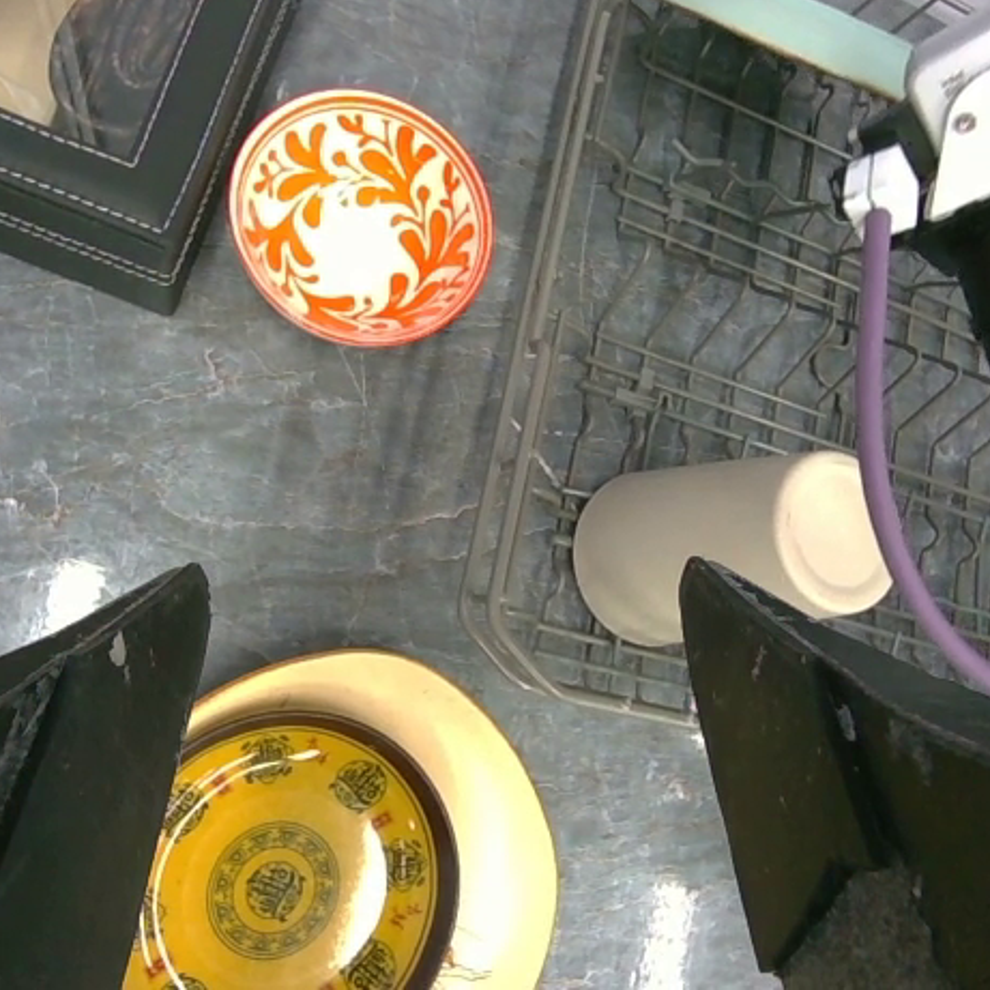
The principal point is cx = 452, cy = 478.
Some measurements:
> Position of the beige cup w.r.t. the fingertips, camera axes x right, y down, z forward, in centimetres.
[12.0, -0.4, 15.4]
